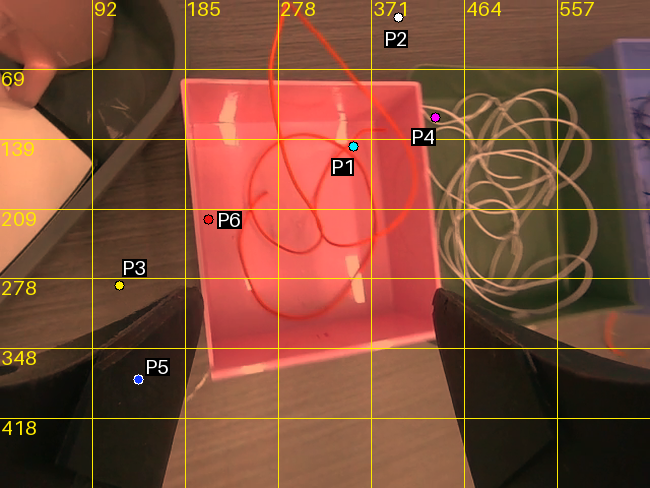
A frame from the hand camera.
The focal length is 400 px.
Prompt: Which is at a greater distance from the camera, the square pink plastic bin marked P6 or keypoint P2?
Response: My answer is keypoint P2.

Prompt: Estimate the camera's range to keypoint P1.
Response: 0.318 m.

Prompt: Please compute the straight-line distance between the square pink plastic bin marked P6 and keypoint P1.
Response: roughly 0.126 m

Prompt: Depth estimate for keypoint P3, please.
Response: The camera is 0.273 m from keypoint P3.

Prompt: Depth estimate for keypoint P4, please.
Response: 0.342 m from the camera.

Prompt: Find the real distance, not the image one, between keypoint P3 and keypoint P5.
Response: Somewhere around 0.201 m.

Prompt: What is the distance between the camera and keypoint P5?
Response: Estimated at 0.097 m.

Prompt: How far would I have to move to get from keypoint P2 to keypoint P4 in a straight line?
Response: About 0.092 m.

